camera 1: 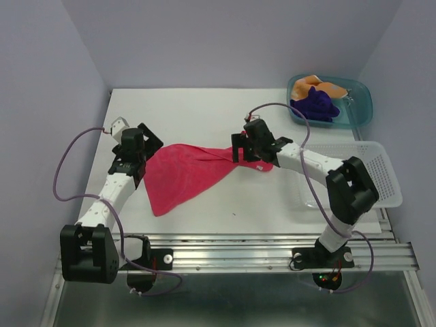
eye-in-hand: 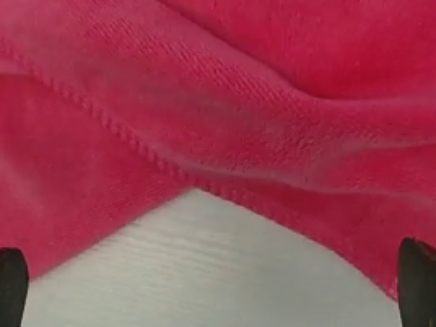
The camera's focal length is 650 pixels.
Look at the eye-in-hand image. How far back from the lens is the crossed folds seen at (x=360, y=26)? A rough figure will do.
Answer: about 19cm
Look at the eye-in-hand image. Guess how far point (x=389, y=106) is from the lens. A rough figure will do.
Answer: about 19cm
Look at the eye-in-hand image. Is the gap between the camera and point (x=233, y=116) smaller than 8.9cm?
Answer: nope
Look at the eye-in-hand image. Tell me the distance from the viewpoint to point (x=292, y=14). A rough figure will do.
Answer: about 20cm
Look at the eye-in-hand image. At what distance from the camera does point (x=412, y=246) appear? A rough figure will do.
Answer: about 14cm
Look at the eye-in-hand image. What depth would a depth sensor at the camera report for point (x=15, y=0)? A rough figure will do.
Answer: about 21cm
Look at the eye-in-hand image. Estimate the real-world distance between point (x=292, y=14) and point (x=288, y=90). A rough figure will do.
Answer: about 2cm
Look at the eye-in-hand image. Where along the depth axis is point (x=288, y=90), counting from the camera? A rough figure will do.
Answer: about 20cm
